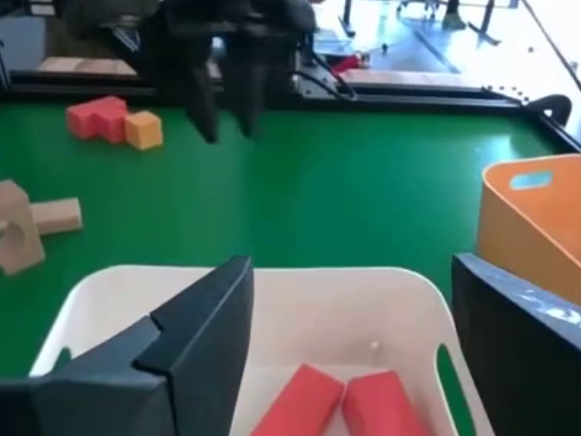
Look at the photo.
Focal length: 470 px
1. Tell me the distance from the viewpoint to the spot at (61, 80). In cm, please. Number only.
63.5
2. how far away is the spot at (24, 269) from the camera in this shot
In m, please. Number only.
0.371
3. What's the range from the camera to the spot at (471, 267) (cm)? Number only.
9.5
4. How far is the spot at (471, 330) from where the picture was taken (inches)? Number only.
3.7
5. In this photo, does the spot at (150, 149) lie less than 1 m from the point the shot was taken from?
Yes
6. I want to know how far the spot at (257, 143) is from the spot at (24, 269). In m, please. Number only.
0.271
